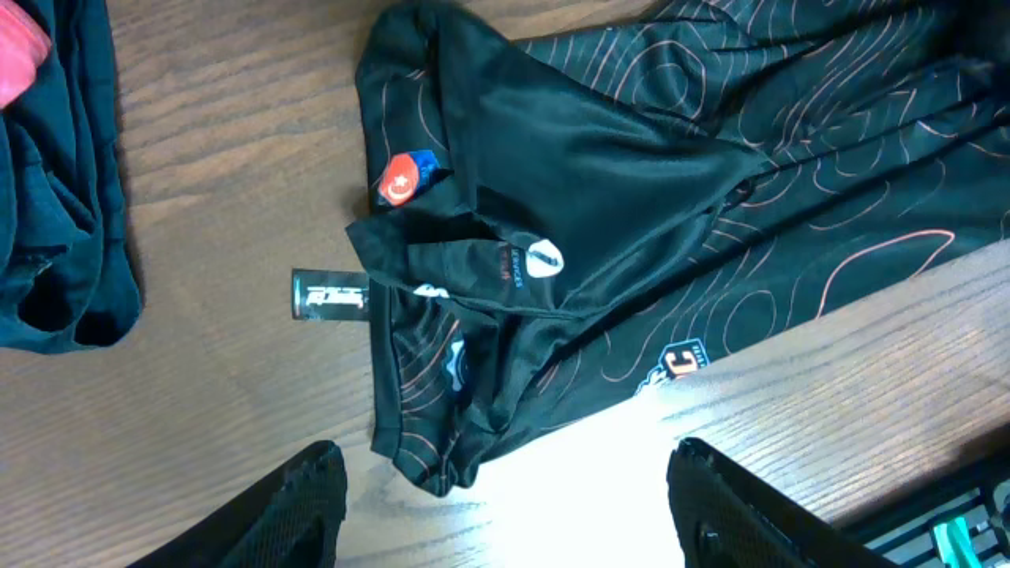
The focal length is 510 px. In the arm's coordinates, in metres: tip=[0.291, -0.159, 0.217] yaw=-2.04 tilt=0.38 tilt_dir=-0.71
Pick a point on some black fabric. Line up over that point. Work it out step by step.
Black fabric: at (745, 149)
Going straight down, the gripper lands at: (473, 311)
Error right in the image ≈ 0.159 m
Error up in the image ≈ 0.097 m
Image right, in the arm's axes = (cos(yaw), sin(yaw)) = (cos(-2.04), sin(-2.04)) = (-0.452, -0.892)
Image up, in the arm's axes = (-sin(yaw), cos(yaw)) = (0.892, -0.452)
Move = error right × image right + error up × image up = 0.159 × (-0.452, -0.892) + 0.097 × (0.892, -0.452) = (0.015, -0.186) m
Target = tip + move = (0.291, -0.159) + (0.015, -0.186) = (0.306, -0.345) m
Length of the move = √(0.015² + (-0.186)²) = 0.187 m
Already lined up (within 0.02 m)? 0.187 ≥ 0.02, so no
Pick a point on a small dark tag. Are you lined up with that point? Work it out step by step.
Small dark tag: at (327, 292)
Going straight down, the gripper lands at: (473, 311)
Error right in the image ≈ -0.089 m
Error up in the image ≈ 0.009 m
Image right, in the arm's axes = (cos(yaw), sin(yaw)) = (cos(-2.04), sin(-2.04)) = (-0.452, -0.892)
Image up, in the arm's axes = (-sin(yaw), cos(yaw)) = (0.892, -0.452)
Move = error right × image right + error up × image up = -0.089 × (-0.452, -0.892) + 0.009 × (0.892, -0.452) = (0.048, 0.075) m
Target = tip + move = (0.291, -0.159) + (0.048, 0.075) = (0.339, -0.084) m
Length of the move = √(0.048² + 0.075²) = 0.089 m
Lined up (within 0.02 m)? 0.089 ≥ 0.02, so no
